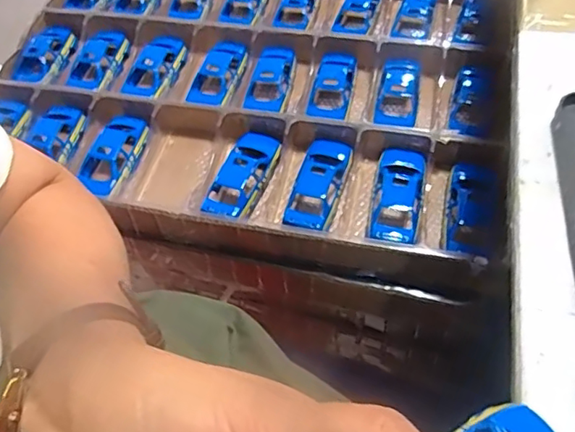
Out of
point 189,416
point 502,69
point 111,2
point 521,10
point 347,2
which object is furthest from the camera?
point 111,2

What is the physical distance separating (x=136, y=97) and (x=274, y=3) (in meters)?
0.28

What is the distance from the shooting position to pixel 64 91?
67.6 cm

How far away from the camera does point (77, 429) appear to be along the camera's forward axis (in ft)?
0.50

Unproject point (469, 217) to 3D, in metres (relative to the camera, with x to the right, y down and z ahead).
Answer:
(0.181, 0.001, 0.551)

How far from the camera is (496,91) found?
66.3 cm

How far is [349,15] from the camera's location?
30.15 inches

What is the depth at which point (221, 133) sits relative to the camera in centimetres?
66.2

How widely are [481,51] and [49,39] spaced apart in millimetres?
577

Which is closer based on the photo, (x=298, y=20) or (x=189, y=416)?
(x=189, y=416)

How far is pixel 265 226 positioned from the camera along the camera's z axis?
0.55m

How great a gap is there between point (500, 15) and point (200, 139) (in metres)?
0.41

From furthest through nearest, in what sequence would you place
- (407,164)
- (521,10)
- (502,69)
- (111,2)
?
(111,2)
(502,69)
(407,164)
(521,10)

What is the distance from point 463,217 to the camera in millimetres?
554

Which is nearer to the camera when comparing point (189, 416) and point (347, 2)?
point (189, 416)

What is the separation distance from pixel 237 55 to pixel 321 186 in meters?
0.25

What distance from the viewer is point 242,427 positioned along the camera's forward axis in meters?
0.14

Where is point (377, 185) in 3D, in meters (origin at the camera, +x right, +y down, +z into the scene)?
(0.098, -0.033, 0.600)

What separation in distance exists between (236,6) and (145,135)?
27.6 cm

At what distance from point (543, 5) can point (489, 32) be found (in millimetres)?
310

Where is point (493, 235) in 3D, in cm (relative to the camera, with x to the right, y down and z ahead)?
(20.3, 2.0, 54.6)

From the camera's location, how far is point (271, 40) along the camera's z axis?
71.9cm
